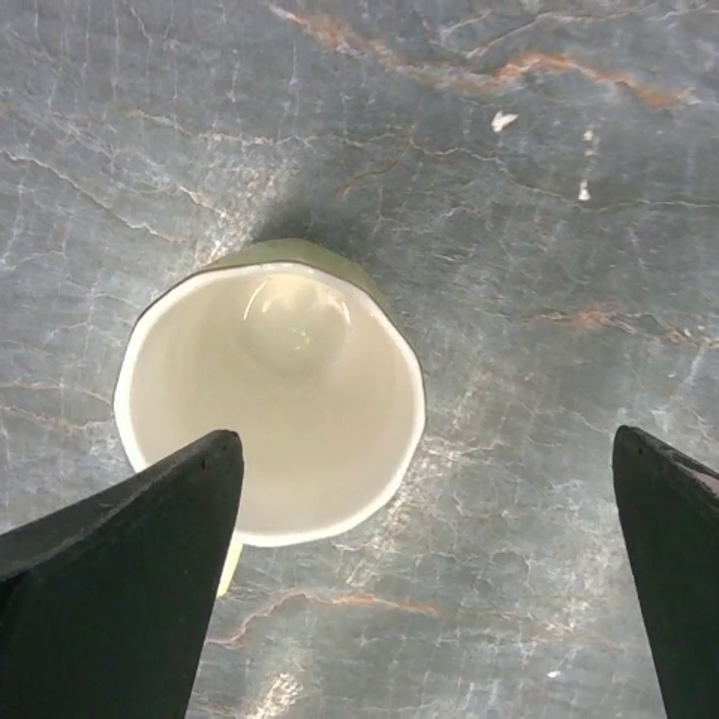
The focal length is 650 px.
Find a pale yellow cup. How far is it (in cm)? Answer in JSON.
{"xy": [270, 355], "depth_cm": 28.1}
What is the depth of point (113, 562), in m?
0.090
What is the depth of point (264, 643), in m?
0.325
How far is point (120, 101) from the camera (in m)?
0.250
